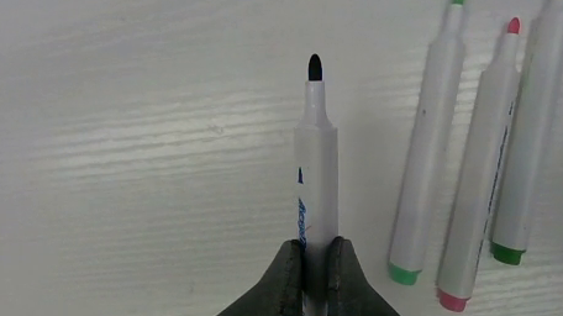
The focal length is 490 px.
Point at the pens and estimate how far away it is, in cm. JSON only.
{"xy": [483, 163], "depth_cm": 18.4}
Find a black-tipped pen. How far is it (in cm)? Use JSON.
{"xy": [316, 168], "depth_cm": 13.4}
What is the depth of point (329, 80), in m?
0.188
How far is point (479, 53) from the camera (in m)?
0.183
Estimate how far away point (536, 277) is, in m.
0.192
